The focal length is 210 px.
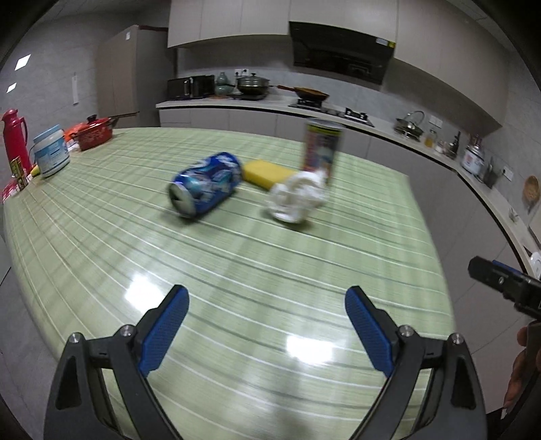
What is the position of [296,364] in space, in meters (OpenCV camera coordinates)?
(0.027, 0.110, 0.145)

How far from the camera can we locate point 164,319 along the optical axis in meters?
0.078

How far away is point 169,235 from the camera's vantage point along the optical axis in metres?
0.244

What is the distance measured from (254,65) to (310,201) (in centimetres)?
219.3

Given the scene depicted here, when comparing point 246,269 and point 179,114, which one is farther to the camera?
point 179,114

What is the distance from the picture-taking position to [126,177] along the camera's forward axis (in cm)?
35.2

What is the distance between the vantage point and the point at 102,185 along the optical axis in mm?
331

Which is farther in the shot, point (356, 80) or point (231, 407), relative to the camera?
point (356, 80)

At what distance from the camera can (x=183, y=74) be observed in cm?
185.7

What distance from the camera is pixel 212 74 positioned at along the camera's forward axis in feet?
5.611

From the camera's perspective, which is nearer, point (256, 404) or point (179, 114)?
point (256, 404)

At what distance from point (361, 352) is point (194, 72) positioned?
2763 millimetres

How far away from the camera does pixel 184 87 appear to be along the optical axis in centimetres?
158.4

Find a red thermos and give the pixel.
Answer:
[15, 139]

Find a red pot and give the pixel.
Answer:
[93, 132]

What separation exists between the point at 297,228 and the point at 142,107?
2.245m

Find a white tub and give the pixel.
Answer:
[51, 151]

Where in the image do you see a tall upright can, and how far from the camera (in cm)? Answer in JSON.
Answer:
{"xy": [321, 147], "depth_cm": 25.3}

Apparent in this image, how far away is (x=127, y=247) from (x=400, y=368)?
0.923ft

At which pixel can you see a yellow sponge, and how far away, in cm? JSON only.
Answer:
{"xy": [267, 173], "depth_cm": 33.4}

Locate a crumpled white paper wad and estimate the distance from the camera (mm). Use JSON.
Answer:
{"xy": [298, 196], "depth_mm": 260}

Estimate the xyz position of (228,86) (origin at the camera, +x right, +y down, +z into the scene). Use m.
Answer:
(-0.364, -1.482, 1.713)

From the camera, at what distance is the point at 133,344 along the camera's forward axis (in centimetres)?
6.0
